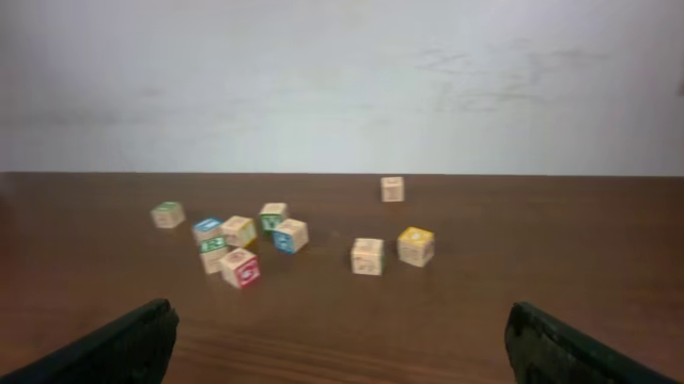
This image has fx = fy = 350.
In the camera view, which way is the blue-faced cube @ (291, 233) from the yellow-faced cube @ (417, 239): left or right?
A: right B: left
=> B
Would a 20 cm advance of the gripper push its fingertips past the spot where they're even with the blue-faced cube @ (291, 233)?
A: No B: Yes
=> A
